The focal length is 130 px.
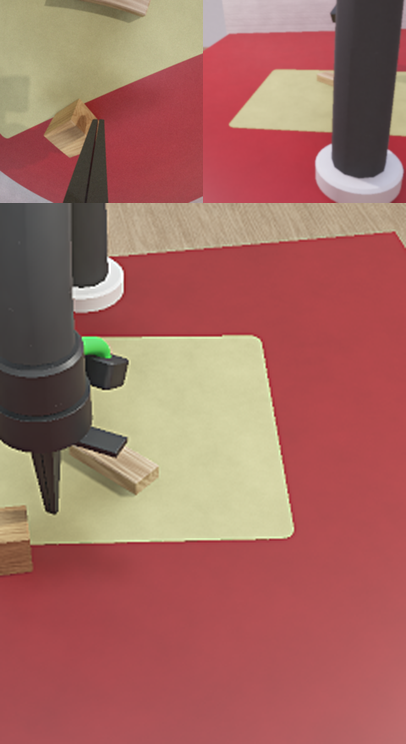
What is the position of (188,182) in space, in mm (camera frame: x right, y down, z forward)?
(225, 216, 256)

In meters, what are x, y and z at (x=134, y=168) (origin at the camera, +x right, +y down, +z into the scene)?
(0.057, 0.118, 0.211)

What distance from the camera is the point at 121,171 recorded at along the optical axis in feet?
0.711

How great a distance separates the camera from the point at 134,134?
16.9 centimetres

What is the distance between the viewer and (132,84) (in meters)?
0.135

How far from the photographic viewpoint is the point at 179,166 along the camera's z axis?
0.692 ft

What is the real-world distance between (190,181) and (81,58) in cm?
37.9

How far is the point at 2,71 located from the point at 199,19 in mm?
232

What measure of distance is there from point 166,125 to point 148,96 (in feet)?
0.176

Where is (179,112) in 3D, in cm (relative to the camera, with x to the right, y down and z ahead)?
(9.7, 1.4, 14.9)

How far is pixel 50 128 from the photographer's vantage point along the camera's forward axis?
128 mm

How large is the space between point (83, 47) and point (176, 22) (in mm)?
94

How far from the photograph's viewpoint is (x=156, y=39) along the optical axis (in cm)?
11.0

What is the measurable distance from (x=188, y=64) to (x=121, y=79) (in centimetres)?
7.6

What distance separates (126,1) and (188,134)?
18.9cm

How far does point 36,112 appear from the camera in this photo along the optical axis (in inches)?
6.34

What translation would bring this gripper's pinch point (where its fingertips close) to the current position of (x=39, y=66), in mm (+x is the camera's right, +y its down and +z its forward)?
(-65, -53, 20)

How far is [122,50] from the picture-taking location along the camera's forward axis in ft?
0.388

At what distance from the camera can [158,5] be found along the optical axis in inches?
3.66
